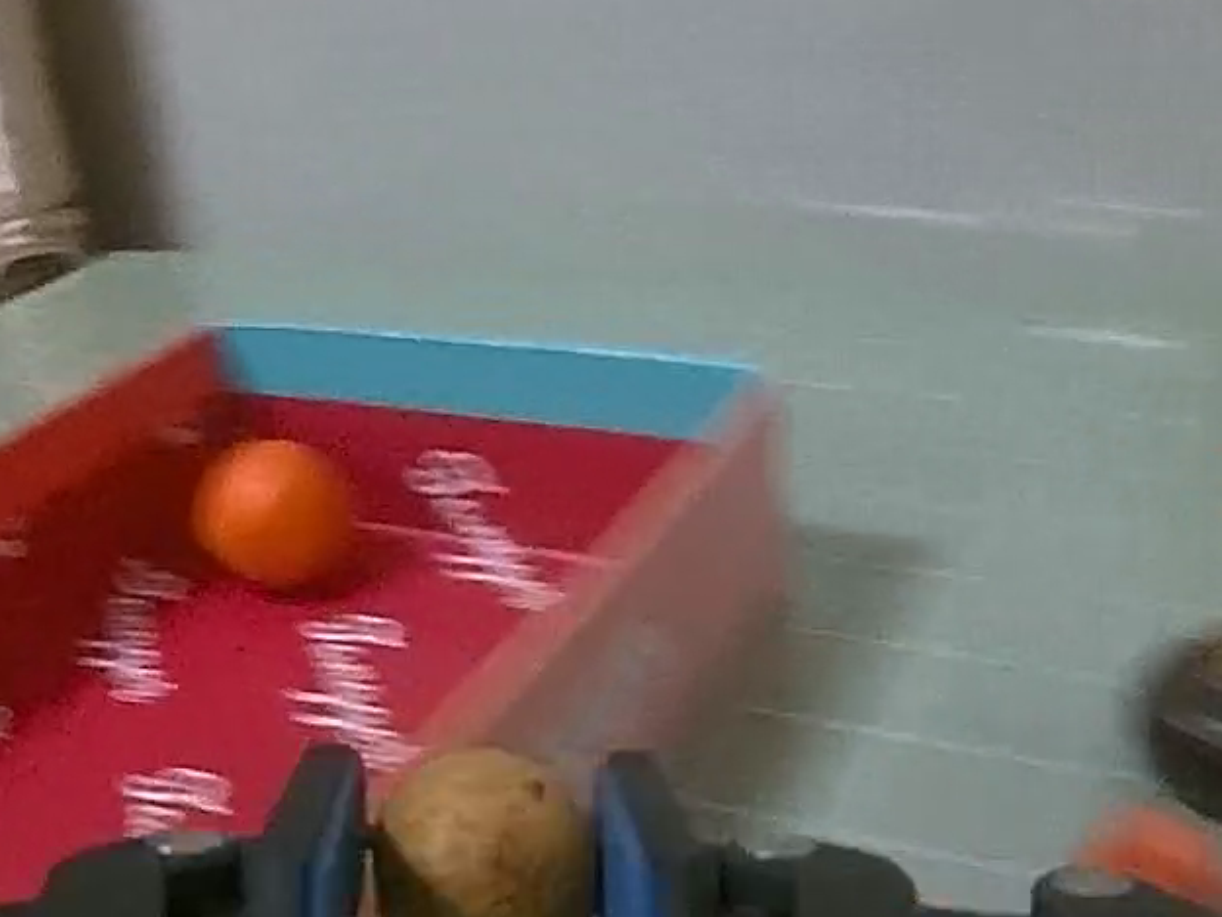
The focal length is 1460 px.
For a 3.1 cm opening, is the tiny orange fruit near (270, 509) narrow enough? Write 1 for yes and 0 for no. 0
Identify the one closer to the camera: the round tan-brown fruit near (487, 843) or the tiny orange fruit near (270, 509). round tan-brown fruit
